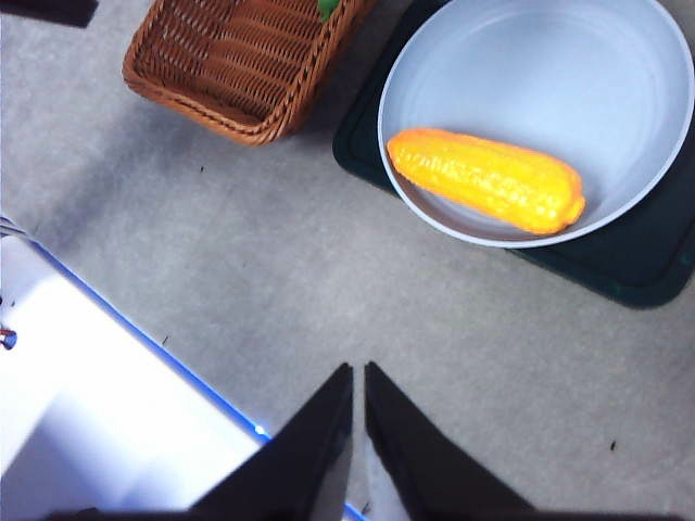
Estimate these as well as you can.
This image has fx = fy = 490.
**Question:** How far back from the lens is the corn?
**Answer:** 30.7 cm

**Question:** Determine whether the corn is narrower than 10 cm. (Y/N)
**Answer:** Y

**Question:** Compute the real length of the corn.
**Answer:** 13.5 cm

